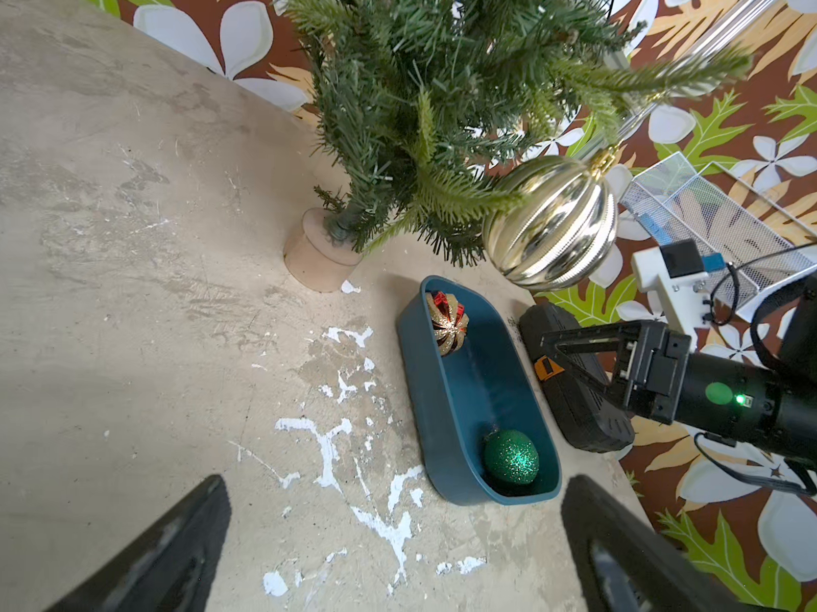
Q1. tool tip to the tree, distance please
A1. 0.186 metres

